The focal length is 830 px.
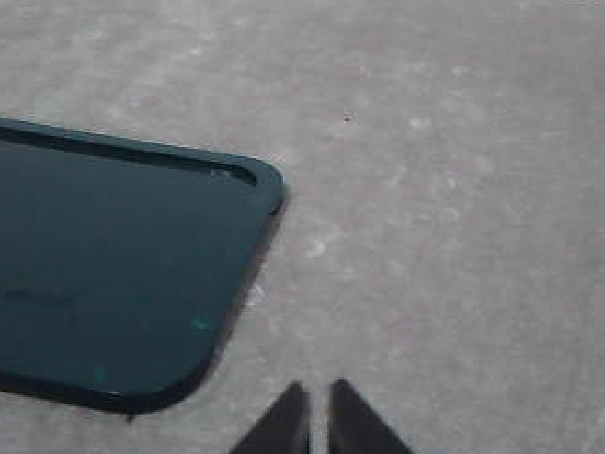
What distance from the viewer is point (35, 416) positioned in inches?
10.61

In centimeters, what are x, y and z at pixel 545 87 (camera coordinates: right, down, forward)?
(15.2, -8.8, 51.6)

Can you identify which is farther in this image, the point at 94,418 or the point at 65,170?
the point at 65,170

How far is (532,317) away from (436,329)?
4.1 cm

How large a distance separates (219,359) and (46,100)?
0.22 meters

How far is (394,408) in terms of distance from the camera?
28.2 centimetres

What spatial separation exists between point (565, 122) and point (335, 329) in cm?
23.7

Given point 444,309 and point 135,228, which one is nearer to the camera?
point 444,309

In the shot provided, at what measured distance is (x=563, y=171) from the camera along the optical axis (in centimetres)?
42.8

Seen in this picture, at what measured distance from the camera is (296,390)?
4.72 inches

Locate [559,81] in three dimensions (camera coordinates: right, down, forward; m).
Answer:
(0.164, -0.093, 0.526)

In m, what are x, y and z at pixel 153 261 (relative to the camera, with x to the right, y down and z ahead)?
(-0.060, 0.014, 0.334)

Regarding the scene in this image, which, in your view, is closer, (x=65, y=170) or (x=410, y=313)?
(x=410, y=313)

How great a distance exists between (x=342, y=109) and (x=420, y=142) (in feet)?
0.17

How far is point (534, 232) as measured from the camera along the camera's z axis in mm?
378

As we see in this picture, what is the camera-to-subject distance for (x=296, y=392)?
4.70 inches

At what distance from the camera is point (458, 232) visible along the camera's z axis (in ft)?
1.23

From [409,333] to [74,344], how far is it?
0.12 metres

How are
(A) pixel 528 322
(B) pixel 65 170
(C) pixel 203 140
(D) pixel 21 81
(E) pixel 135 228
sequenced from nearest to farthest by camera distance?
(A) pixel 528 322 < (E) pixel 135 228 < (B) pixel 65 170 < (C) pixel 203 140 < (D) pixel 21 81

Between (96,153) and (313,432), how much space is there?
7.70 inches

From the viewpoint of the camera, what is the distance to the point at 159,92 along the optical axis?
1.546 ft

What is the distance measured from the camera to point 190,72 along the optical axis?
49.6 centimetres

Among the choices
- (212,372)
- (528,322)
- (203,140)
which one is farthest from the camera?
(203,140)
